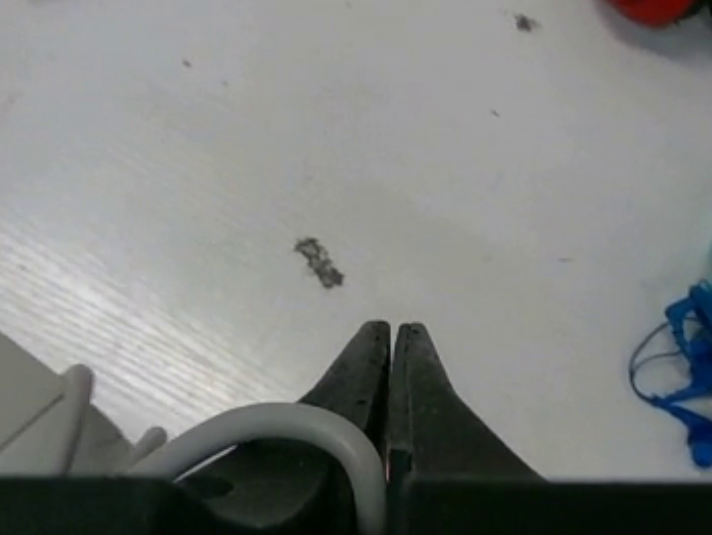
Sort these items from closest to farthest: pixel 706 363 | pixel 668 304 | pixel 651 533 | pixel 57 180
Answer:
1. pixel 651 533
2. pixel 706 363
3. pixel 668 304
4. pixel 57 180

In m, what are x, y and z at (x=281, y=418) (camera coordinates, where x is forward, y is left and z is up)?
(0.096, 0.009, -0.018)

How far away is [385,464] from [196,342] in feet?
0.963

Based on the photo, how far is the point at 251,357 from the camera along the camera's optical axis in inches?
14.42

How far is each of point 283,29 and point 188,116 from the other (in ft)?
0.222

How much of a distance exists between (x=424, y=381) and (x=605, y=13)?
0.360 meters

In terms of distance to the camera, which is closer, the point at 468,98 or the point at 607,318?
the point at 607,318

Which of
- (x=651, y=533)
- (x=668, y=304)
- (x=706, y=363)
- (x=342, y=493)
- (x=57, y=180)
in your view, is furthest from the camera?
(x=57, y=180)

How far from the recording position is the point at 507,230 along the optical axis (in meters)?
0.380

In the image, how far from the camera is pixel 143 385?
364mm

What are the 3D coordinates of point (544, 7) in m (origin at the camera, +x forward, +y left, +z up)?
(0.414, -0.100, 0.139)

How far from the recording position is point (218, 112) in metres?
0.400

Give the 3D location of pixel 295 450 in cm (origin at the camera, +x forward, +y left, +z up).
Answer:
(8.8, 0.6, -2.0)

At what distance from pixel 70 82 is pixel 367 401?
35.3 cm

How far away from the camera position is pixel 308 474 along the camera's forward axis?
0.079 m

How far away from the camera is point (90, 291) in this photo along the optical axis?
37.6 centimetres

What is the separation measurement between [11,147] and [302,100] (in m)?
0.141

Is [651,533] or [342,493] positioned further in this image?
[342,493]

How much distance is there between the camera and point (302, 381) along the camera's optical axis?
363mm

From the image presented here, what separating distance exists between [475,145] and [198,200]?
13.7 cm

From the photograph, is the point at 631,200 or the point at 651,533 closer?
the point at 651,533

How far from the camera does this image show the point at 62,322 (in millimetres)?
373

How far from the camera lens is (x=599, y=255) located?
0.375 m
